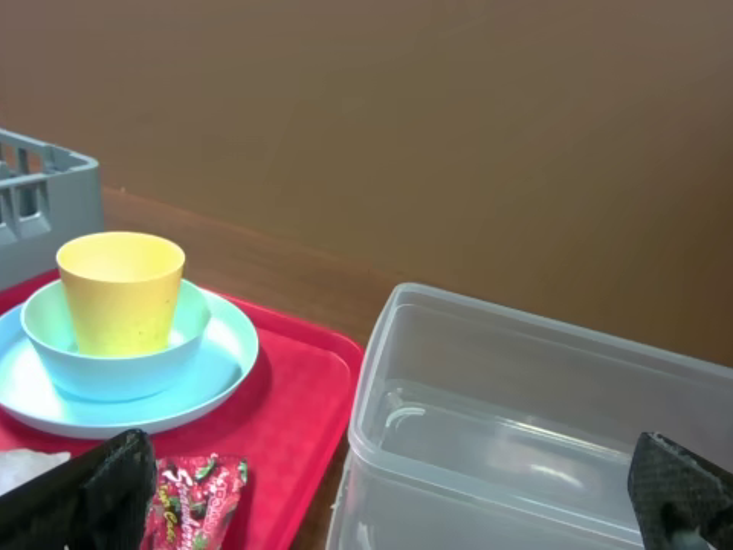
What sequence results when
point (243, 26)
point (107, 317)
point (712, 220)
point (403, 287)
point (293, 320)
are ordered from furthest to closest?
1. point (243, 26)
2. point (712, 220)
3. point (293, 320)
4. point (403, 287)
5. point (107, 317)

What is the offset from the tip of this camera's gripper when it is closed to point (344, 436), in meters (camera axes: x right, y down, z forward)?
(-0.020, 0.081, 0.261)

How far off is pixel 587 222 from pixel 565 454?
29.0 centimetres

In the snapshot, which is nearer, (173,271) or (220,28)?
(173,271)

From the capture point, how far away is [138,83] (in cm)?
64.7

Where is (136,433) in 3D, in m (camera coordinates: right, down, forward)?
(-0.042, 0.029, 0.093)

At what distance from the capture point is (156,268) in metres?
0.348

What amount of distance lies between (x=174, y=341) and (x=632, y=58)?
0.507 m

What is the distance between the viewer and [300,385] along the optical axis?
0.400 m

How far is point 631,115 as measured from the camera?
50.9 cm

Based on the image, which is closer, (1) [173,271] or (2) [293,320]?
(1) [173,271]

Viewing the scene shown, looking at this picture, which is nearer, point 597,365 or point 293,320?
point 597,365

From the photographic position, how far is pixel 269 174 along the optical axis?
64.7 centimetres

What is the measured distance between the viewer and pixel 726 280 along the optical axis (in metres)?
0.547

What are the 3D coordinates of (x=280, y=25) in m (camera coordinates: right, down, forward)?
(-0.098, -0.286, 0.571)

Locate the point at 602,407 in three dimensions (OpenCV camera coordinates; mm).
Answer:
(183, 103, 374)

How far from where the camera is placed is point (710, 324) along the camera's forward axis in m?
0.571

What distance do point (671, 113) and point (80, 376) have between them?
22.73 inches

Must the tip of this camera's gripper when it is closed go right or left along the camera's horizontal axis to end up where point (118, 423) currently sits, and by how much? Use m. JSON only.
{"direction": "left", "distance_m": 0.160}

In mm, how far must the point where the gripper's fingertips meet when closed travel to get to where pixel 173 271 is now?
267

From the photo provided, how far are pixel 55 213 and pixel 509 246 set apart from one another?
0.473 meters

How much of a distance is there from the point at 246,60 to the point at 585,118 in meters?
0.397

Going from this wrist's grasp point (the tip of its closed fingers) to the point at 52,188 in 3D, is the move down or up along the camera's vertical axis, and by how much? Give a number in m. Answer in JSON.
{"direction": "up", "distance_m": 0.108}

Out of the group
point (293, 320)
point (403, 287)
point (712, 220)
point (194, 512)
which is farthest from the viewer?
point (712, 220)

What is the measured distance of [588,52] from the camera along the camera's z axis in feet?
1.633

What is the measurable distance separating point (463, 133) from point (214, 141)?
12.57 inches

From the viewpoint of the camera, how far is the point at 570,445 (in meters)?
0.388
